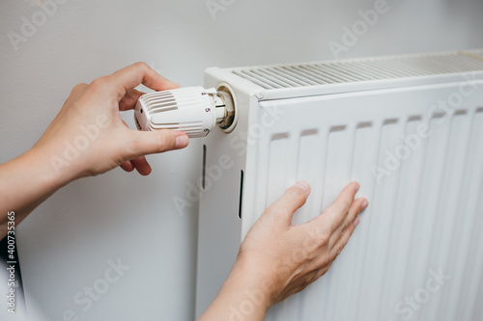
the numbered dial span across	44 millimetres
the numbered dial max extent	90 millimetres
